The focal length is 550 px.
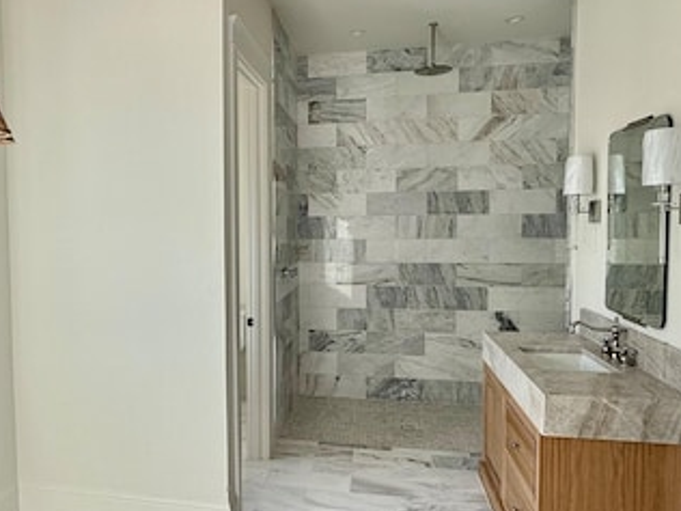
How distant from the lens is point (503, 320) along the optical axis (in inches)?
184

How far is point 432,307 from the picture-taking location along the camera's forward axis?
4.77 metres

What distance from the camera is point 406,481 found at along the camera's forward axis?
10.9 ft

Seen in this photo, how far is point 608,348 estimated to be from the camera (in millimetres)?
2729

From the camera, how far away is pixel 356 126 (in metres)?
4.72

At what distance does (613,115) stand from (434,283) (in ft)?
7.01

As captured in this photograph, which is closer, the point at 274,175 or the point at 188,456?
the point at 188,456

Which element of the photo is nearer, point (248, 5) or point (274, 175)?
point (248, 5)

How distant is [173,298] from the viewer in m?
2.47

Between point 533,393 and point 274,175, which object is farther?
point 274,175

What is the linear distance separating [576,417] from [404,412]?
8.00ft

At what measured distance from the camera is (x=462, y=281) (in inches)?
187

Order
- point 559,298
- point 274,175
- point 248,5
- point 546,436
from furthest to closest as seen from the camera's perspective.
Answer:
1. point 559,298
2. point 274,175
3. point 248,5
4. point 546,436

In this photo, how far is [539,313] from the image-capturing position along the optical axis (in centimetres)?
472

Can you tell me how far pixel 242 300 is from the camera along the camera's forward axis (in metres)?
3.49

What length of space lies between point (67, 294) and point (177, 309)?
575 millimetres

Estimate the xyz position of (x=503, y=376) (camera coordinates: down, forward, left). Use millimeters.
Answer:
(596, 2860, -772)

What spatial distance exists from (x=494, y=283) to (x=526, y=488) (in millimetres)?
2457

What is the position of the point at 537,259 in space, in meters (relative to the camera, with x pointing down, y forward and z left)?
(0.03, 4.70, -1.54)

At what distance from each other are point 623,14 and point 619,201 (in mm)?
892

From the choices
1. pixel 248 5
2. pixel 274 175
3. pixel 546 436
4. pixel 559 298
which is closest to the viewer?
pixel 546 436

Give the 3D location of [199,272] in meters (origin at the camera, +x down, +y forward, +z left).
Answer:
(0.08, 2.45, 0.67)

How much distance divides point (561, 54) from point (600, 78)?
1.63 metres
